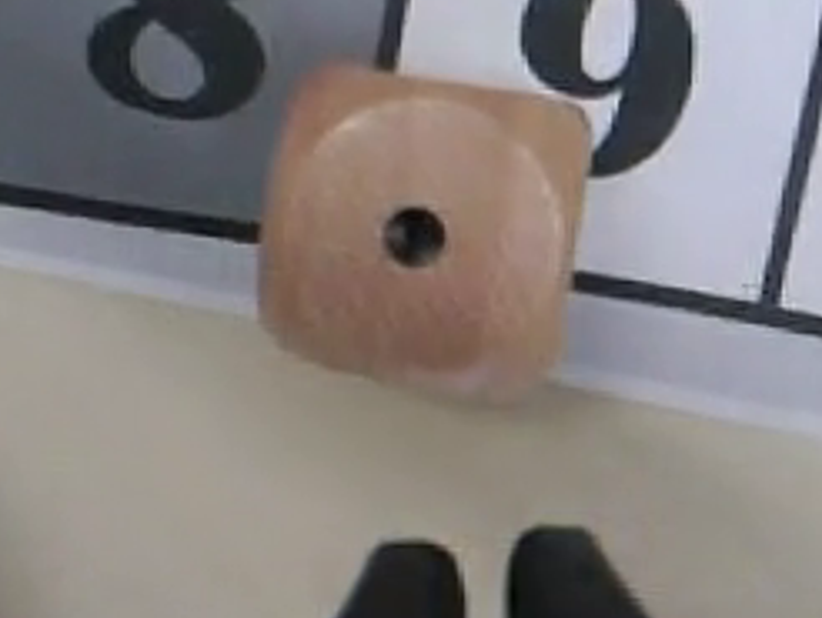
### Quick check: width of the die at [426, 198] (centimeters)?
I'd put it at 2.9 cm.

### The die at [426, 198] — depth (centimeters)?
That's 15.0 cm.

